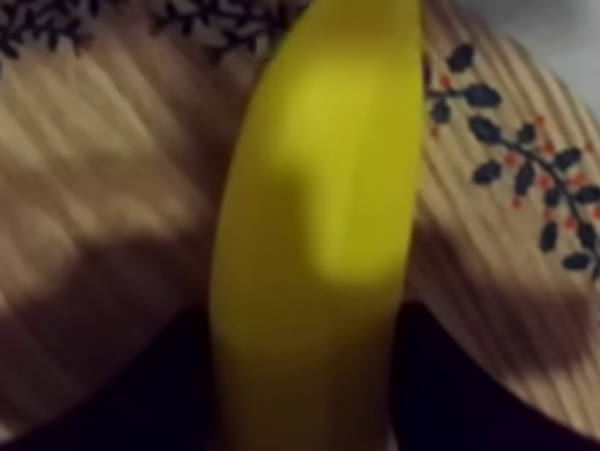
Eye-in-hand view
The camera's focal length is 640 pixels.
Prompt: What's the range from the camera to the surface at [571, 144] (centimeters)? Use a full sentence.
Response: The range from the camera to the surface at [571, 144] is 14.0 cm.

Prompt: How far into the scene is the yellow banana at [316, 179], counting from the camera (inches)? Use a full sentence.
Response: The z-distance from the camera to the yellow banana at [316, 179] is 4.1 in.

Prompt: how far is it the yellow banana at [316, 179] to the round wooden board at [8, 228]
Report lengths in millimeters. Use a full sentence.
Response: Between the yellow banana at [316, 179] and the round wooden board at [8, 228], the distance is 72 mm.

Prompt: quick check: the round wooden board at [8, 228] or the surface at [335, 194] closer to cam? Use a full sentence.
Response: Of the two, the round wooden board at [8, 228] and the surface at [335, 194], the one nearest the camera is the surface at [335, 194].

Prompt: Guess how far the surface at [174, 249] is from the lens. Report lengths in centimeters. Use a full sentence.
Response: In this image, the depth of the surface at [174, 249] is roughly 13.6 cm.

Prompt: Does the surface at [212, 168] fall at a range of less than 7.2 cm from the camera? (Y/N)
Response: N

